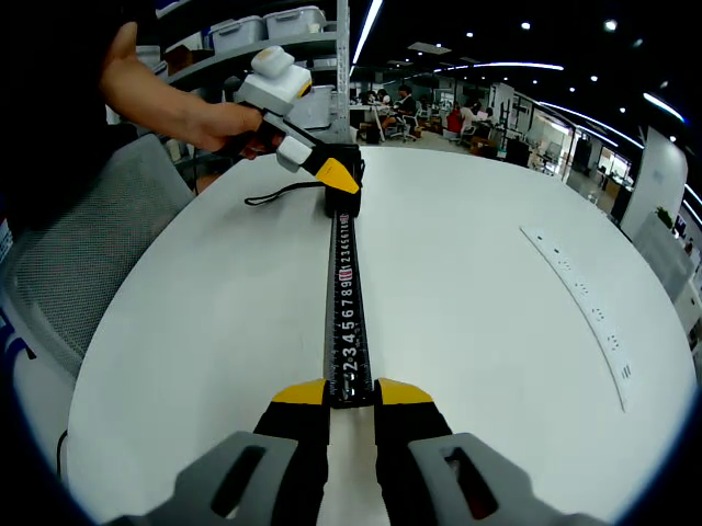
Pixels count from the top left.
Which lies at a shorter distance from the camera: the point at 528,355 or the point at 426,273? The point at 528,355.
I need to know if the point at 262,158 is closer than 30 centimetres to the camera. Nope.
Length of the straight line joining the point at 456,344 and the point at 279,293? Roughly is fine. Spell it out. Fifteen centimetres.
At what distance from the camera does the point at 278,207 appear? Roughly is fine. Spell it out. Thirty-two centimetres.
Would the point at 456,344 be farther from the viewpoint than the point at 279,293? Nope.
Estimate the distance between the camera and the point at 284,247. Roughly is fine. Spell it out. Twenty-four centimetres.
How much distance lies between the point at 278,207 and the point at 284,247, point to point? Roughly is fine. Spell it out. Ten centimetres.
